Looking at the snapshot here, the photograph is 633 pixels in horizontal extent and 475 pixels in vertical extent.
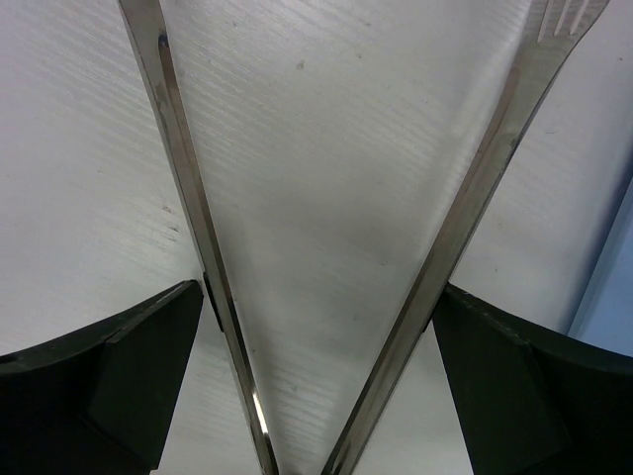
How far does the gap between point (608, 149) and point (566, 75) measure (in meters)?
0.032

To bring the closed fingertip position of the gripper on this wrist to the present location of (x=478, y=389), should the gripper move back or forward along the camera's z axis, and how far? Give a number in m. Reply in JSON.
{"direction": "back", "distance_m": 0.044}

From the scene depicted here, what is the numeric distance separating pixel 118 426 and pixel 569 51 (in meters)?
0.174

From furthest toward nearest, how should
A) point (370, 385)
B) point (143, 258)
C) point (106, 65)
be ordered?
point (370, 385), point (143, 258), point (106, 65)

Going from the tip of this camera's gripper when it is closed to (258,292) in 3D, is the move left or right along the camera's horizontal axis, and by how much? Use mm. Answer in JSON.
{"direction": "left", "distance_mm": 21}

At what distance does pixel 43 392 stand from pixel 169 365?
0.057m

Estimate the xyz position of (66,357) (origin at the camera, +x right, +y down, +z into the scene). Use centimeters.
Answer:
(-5.0, 2.4, 7.8)

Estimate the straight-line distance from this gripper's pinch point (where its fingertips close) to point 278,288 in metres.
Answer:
0.014

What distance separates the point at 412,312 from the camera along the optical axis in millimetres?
157

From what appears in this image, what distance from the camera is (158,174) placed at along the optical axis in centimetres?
13.7

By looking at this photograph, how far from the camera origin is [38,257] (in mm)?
145

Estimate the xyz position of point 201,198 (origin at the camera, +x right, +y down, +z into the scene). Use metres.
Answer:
(-0.040, -0.014, 0.140)

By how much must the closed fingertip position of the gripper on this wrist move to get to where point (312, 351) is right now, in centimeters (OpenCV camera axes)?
(0.0, 2.7, 1.2)

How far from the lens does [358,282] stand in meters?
0.152

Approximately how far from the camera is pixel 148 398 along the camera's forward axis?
0.108 meters

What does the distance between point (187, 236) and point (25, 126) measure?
65 mm

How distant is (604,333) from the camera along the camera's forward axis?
0.530 ft

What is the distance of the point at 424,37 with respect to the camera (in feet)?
0.415

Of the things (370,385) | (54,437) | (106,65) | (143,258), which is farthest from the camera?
(370,385)

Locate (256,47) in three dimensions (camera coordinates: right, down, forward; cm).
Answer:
(-1.8, -6.1, 12.6)

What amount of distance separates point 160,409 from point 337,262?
7.7 cm

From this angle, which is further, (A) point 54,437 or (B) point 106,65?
(B) point 106,65

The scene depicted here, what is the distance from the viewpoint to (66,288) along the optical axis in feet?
0.488

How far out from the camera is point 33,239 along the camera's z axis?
5.61 inches

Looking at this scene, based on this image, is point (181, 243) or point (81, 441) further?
point (181, 243)

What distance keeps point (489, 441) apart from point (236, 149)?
0.115 m

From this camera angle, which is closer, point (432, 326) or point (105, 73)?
point (105, 73)
